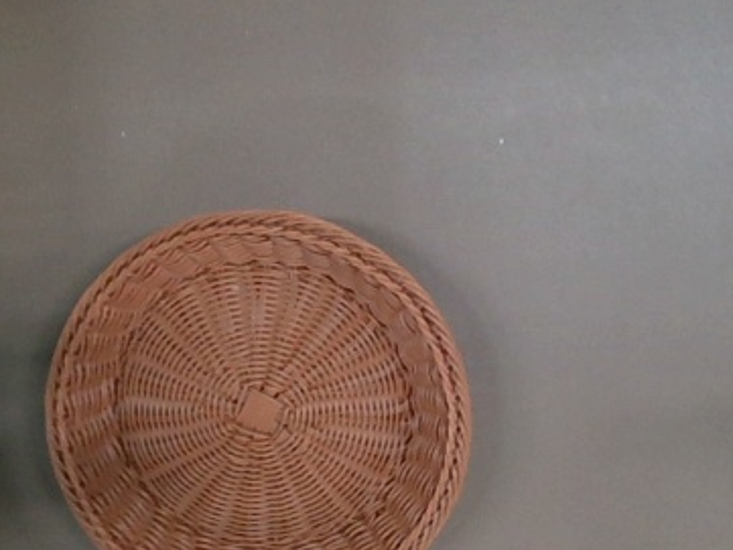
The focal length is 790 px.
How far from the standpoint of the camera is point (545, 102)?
0.568 meters

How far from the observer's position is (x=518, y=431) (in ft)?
1.935

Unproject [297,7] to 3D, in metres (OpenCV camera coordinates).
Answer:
(-0.049, -0.184, 0.558)

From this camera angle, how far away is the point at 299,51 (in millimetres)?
560

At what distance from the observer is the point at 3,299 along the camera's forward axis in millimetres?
571

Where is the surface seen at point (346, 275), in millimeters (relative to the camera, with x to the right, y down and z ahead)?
(-15, 1, 543)

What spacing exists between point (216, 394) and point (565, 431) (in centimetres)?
26.0

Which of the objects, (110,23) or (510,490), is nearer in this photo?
(110,23)

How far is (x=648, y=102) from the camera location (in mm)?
570

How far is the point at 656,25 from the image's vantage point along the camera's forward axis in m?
0.565

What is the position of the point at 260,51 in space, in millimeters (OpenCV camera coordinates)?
(-75, -155, 560)

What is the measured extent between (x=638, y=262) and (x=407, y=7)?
0.242 meters

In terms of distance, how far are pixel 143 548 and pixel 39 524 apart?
0.103 metres

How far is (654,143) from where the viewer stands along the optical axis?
57.3 cm

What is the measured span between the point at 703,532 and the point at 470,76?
1.248ft

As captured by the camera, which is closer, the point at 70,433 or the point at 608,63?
the point at 70,433

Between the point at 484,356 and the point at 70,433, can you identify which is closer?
the point at 70,433

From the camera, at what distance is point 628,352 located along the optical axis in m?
0.586

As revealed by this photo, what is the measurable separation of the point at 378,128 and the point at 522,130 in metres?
0.100

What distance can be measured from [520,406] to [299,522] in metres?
0.186

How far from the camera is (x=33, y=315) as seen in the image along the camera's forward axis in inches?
22.54
